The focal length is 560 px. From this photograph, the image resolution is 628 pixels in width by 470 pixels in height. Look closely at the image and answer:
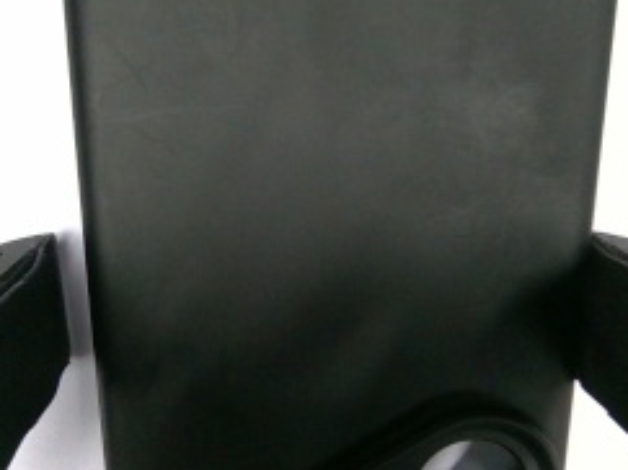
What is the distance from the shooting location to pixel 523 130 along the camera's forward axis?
0.264 feet

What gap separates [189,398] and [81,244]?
30mm

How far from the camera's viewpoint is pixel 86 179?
76mm

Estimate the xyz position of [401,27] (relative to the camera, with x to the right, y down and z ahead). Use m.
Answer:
(0.011, -0.027, 0.075)

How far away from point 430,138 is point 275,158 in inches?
0.85

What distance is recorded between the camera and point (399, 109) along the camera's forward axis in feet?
0.25

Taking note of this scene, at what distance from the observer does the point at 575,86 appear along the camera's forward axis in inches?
3.15

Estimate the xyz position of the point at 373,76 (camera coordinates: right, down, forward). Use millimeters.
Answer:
(8, -21, 76)

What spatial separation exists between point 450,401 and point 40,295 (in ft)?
0.21

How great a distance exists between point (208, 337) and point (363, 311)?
0.075ft

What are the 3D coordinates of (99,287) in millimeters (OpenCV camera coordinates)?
(-31, 8, 79)

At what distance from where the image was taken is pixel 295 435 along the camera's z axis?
3.30 inches

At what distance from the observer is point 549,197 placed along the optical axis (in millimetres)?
83

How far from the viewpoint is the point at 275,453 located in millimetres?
84

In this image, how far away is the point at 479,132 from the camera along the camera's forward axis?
8.0 centimetres

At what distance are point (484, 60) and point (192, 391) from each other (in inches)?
2.44

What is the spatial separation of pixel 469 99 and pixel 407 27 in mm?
13

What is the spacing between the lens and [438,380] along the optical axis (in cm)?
8.5
